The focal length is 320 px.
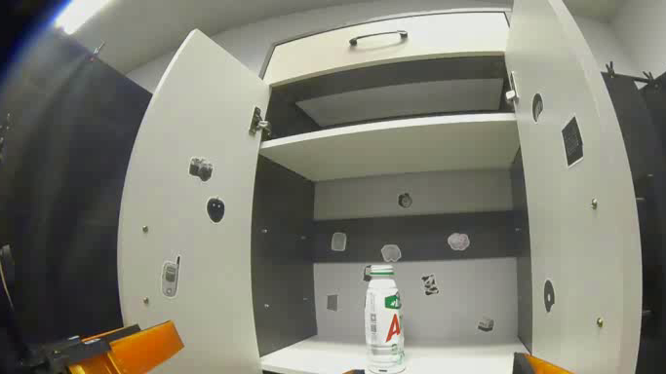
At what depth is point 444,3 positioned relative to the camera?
156.0cm

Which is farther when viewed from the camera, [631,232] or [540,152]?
[540,152]

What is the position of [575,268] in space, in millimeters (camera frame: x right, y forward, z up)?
(207, 198, -76)

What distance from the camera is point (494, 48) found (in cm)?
45.8

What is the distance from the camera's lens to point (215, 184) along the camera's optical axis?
0.481 metres

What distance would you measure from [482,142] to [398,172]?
0.837 ft

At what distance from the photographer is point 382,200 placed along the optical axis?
0.790 meters

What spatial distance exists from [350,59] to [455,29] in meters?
0.214

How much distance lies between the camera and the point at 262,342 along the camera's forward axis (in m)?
0.542

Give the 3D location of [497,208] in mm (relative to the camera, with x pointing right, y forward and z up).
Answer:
(386, 656, -52)

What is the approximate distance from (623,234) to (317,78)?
0.604 metres

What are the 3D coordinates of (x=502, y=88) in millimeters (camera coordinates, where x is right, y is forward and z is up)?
(344, 572, 260)

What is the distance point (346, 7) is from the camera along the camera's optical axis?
176.8cm

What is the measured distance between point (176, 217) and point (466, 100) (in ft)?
2.119

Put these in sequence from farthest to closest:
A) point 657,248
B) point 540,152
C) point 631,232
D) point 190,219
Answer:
point 657,248
point 190,219
point 540,152
point 631,232

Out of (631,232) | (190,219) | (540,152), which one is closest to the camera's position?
(631,232)

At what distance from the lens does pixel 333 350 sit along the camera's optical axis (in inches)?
23.51

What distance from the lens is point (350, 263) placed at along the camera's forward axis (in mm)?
780

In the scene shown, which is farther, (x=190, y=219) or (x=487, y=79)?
(x=487, y=79)

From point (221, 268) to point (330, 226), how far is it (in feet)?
1.314

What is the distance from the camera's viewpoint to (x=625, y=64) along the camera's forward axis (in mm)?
1131

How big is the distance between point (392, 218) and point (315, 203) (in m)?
0.223

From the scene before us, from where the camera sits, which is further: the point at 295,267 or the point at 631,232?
the point at 295,267
